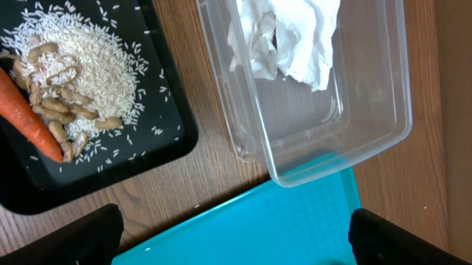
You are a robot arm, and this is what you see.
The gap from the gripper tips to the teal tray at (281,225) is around 287 mm.
